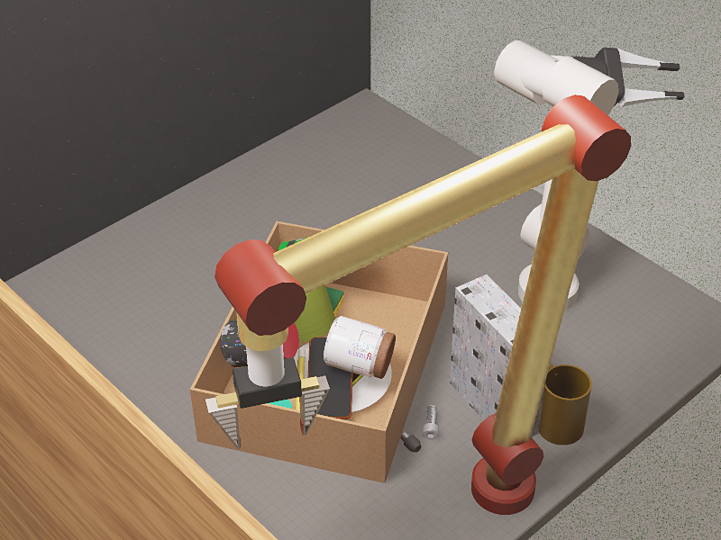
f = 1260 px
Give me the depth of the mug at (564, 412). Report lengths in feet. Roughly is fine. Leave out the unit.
6
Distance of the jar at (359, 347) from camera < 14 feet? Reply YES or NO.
YES
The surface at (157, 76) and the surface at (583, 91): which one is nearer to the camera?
surface at (583, 91)
